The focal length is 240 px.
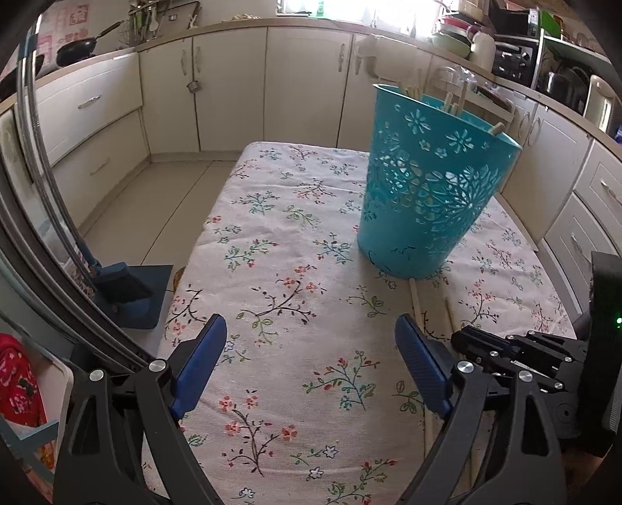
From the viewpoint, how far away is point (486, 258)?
0.257 metres

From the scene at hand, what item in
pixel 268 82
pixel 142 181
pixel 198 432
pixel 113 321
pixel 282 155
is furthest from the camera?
pixel 142 181

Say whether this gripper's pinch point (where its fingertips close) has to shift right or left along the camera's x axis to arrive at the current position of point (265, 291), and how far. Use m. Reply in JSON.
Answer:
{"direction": "left", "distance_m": 0.037}

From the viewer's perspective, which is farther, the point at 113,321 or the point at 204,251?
the point at 113,321

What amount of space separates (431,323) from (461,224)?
9.1cm

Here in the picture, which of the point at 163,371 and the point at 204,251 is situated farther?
the point at 204,251

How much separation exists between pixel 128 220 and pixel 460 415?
1.198 meters

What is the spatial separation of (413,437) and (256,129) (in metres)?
1.255

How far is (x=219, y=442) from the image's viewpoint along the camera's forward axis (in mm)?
108

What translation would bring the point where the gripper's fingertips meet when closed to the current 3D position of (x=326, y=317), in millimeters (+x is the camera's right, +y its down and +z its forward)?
(14, 18, 57)

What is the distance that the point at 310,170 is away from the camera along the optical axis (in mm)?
345

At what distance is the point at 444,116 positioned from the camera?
10.8cm

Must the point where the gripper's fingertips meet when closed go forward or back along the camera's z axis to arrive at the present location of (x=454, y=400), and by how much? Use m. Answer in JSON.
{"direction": "back", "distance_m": 0.076}

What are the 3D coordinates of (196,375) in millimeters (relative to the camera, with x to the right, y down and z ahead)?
(-43, 47, 74)

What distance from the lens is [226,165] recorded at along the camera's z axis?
118.5cm

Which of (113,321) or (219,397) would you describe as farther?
(113,321)

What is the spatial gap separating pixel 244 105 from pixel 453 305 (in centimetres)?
117.2

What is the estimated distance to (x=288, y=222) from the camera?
0.261 meters

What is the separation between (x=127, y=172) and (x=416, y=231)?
4.687 ft

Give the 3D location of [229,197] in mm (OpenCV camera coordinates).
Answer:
(-98, -69, 280)

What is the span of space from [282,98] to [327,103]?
0.699 feet

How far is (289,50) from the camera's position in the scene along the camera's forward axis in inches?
30.05

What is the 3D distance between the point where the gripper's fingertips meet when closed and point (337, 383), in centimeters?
6.4

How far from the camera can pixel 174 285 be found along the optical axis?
591mm

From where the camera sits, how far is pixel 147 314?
1.736 feet

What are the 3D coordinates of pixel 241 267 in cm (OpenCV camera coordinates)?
(-6.2, 1.4, 21.2)

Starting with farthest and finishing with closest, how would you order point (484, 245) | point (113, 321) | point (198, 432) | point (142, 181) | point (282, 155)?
point (142, 181) → point (113, 321) → point (282, 155) → point (484, 245) → point (198, 432)
